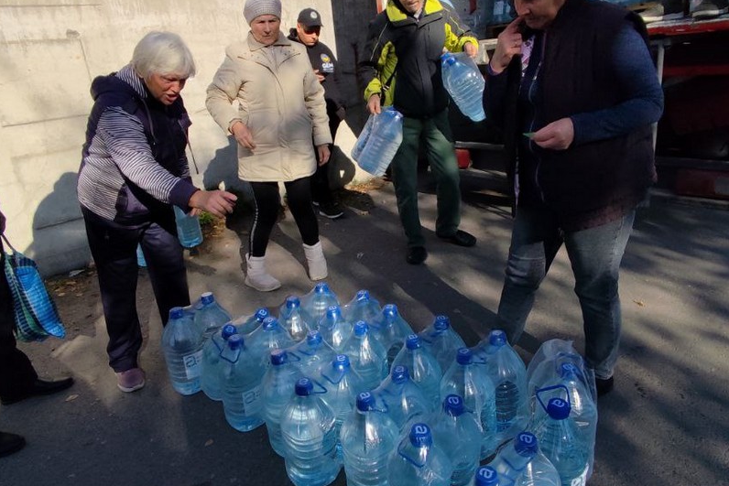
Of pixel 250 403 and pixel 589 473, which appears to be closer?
pixel 589 473

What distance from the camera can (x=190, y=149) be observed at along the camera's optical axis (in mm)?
5261

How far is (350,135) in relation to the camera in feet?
21.8

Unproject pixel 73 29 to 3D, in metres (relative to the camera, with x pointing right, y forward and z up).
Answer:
(-2.37, 4.46, 1.74)

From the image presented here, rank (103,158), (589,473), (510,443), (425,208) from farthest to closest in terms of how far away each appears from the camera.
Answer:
(425,208) → (103,158) → (589,473) → (510,443)

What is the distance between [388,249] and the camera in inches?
185

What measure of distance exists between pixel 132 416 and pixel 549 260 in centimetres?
226

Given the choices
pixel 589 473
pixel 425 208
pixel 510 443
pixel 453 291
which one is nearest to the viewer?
pixel 510 443

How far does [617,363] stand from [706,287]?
4.02ft

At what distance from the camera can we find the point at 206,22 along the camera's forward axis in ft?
17.4

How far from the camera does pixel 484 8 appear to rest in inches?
229

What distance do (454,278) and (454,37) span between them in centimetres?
178

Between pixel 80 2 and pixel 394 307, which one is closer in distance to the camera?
pixel 394 307

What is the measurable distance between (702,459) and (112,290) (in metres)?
2.87

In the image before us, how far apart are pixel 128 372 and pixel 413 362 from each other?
164 centimetres

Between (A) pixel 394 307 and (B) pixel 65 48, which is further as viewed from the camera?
(B) pixel 65 48

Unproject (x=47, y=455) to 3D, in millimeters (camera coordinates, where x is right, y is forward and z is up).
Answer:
(-1520, 2676, -1016)

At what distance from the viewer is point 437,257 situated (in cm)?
442

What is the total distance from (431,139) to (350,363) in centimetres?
232

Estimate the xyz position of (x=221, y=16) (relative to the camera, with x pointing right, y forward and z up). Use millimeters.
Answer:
(-1410, 5370, 2226)

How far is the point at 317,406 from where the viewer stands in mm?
2335

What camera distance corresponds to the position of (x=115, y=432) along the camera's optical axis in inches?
110

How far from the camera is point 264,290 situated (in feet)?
13.5
